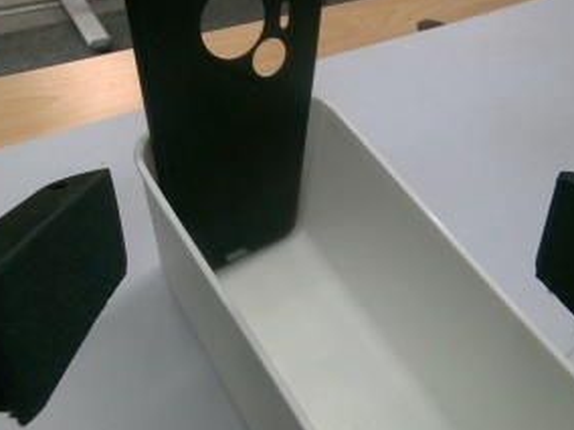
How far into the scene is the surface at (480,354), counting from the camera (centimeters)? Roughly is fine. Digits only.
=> 18
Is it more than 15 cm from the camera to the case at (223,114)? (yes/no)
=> yes
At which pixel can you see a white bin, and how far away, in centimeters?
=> (441,277), 19 cm
